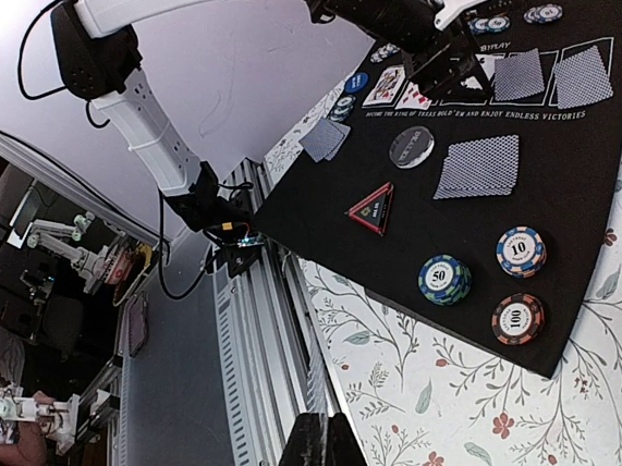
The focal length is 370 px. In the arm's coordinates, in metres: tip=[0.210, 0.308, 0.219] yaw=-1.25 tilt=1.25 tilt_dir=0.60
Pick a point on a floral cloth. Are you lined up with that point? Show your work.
Floral cloth: pixel (454, 421)
Where the gripper would land if lowered straight down: (508, 448)
Error right in the image ≈ -0.039 m
Error up in the image ≈ 0.033 m
Image right, in the arm's axes = (cos(yaw), sin(yaw)) = (cos(-1.25), sin(-1.25)) = (0.315, -0.949)
Image up, in the arm's axes = (-sin(yaw), cos(yaw)) = (0.949, 0.315)
Move = error right × image right + error up × image up = -0.039 × (0.315, -0.949) + 0.033 × (0.949, 0.315) = (0.019, 0.047) m
New position = tip + move = (0.210, 0.308) + (0.019, 0.047) = (0.229, 0.355) m
Distance to move = √(0.019² + 0.047²) = 0.051 m
Lined up (within 0.02 m)? 0.051 ≥ 0.02, so no
